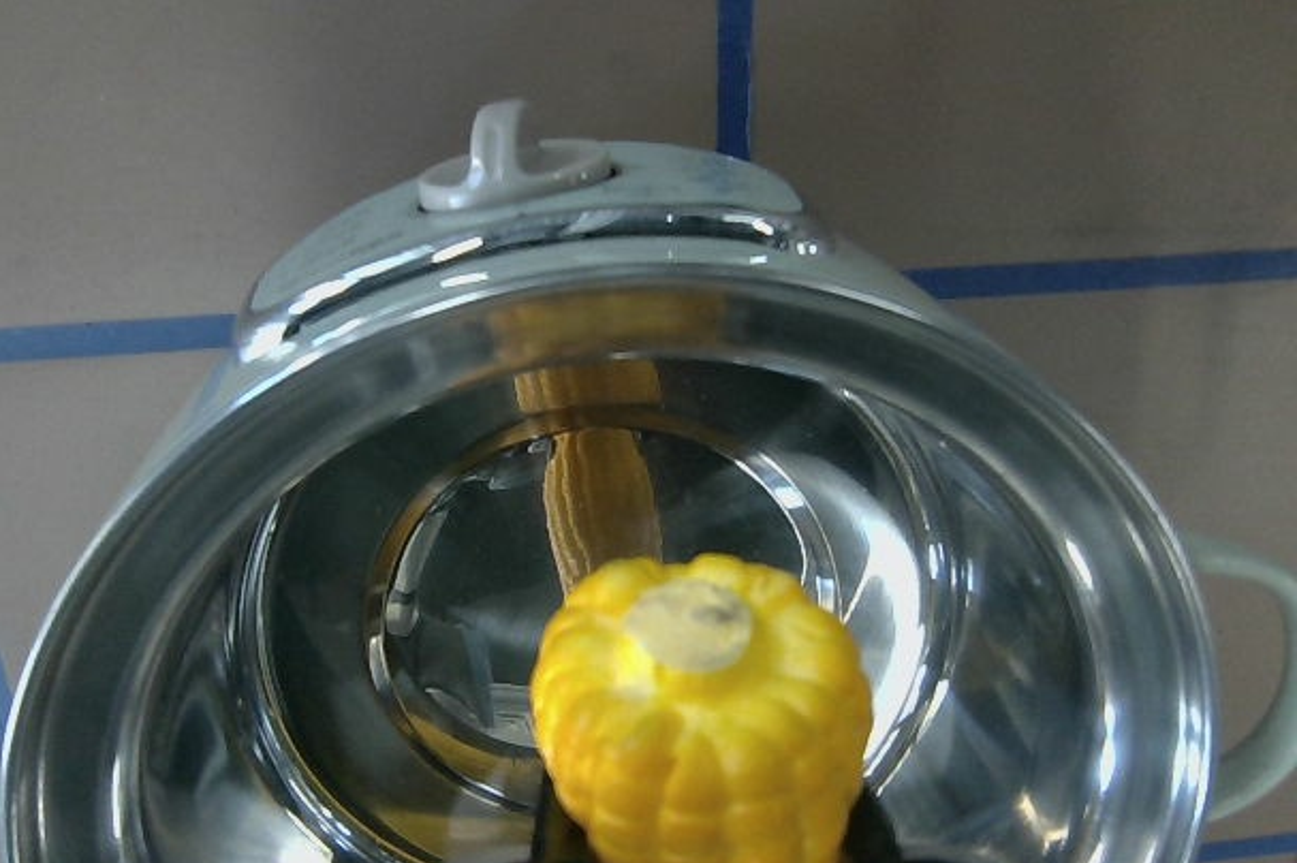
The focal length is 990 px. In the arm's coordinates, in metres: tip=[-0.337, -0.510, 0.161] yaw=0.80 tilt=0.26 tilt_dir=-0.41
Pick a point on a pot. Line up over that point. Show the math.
Pot: pixel (554, 357)
Where the gripper would land: (637, 566)
Offset right in the image ≈ -0.020 m
Offset up in the image ≈ 0.066 m
Image right, in the arm's axes = (cos(yaw), sin(yaw)) = (cos(0.80), sin(0.80)) = (0.697, 0.717)
Image up, in the arm's axes = (-sin(yaw), cos(yaw)) = (-0.717, 0.697)
Move = offset right × image right + offset up × image up = -0.020 × (0.697, 0.717) + 0.066 × (-0.717, 0.697) = (-0.061, 0.032) m
Goal = tip + move = (-0.337, -0.510) + (-0.061, 0.032) = (-0.398, -0.478) m
Length of the move = √((-0.061)² + 0.032²) = 0.069 m
Lined up before the move (within 0.02 m)? 0.069 ≥ 0.02, so no
